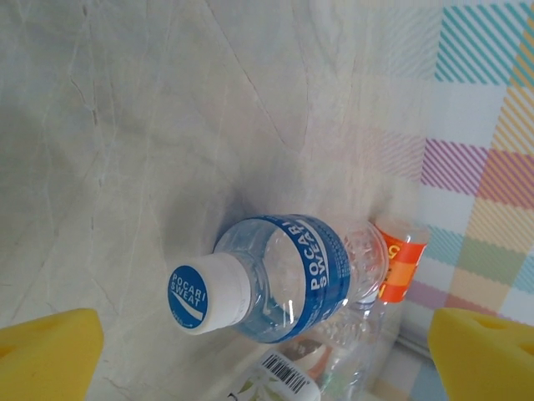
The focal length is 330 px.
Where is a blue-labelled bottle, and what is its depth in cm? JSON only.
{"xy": [277, 275], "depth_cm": 14.9}
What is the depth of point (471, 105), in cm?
41.8
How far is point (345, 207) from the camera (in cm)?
31.1
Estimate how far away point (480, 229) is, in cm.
52.3
